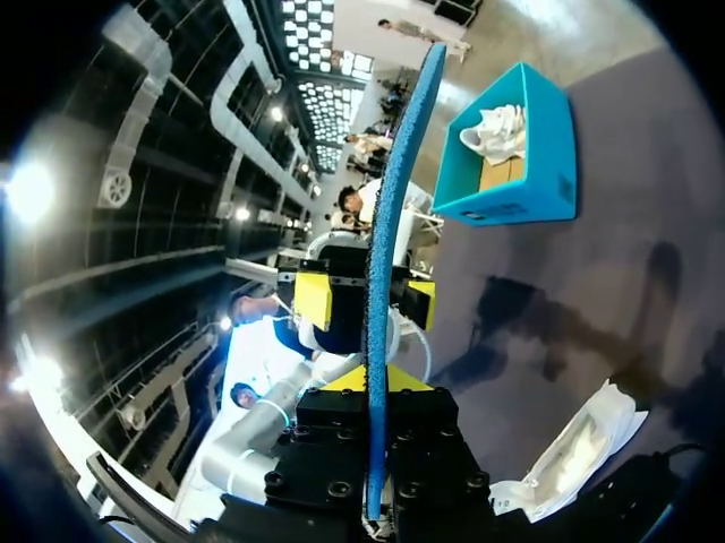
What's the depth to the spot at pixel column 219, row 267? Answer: Around 556 cm.
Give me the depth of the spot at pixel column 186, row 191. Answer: Looks like 378 cm.
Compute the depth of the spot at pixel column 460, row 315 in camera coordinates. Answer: I'd say 63 cm.
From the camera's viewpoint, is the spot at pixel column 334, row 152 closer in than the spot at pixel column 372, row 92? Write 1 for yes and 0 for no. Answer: 0
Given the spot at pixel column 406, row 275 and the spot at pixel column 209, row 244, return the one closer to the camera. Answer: Should be the spot at pixel column 406, row 275.
